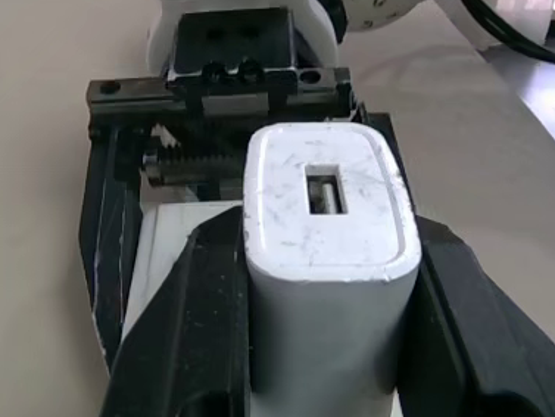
Is it the surface at (x=199, y=252) or the surface at (x=155, y=84) that's closer to the camera? the surface at (x=199, y=252)
Is it the surface at (x=523, y=261) or the white charger near (x=326, y=271) that's closer to the camera? the white charger near (x=326, y=271)
What's the z-distance of the surface at (x=293, y=307) from the camera? 3.0 in
From this vantage point, how far off is the surface at (x=401, y=320)? 3.1 in
What's the distance to the surface at (x=527, y=352) from the camera position? 2.6 in
